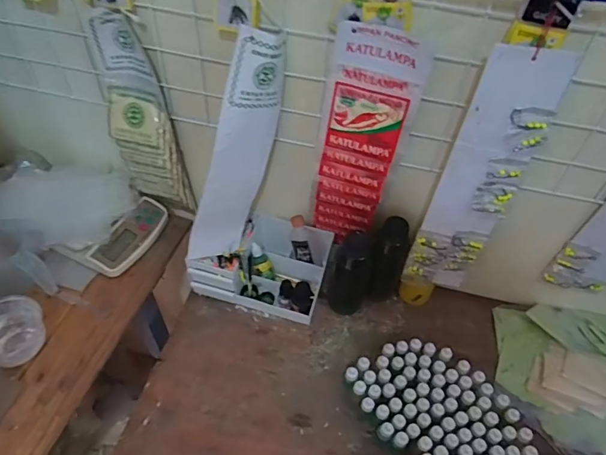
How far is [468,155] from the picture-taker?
604 mm

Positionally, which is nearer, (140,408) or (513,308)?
(140,408)

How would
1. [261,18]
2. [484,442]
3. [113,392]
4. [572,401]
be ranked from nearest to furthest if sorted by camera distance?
[261,18]
[484,442]
[572,401]
[113,392]

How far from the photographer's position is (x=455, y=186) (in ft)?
2.114

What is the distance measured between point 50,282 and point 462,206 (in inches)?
24.80

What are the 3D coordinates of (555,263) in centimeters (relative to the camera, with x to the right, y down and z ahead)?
(42.0, 6.0, 77.1)

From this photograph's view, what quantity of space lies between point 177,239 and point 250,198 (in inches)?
7.68

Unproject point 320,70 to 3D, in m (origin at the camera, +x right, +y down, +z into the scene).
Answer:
(0.024, -0.209, 0.619)

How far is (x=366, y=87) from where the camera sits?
59.5cm

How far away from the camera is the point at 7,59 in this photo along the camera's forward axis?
727mm

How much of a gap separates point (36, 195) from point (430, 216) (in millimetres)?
649

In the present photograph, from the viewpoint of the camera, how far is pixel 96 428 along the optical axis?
1022mm

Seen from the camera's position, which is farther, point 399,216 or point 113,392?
point 113,392

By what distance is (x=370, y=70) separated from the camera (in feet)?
1.900

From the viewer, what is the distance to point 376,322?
0.850m

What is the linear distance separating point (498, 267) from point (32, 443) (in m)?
0.798

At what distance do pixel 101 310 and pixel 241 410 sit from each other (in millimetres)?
274

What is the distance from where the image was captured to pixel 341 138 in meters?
0.652

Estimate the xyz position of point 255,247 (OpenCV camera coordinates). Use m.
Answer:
(-0.087, 0.037, 0.845)

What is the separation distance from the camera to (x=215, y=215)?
0.723m

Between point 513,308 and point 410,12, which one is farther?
point 513,308

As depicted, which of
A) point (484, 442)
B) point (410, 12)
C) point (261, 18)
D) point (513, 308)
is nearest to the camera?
point (410, 12)

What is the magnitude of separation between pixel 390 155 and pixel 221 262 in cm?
35.1
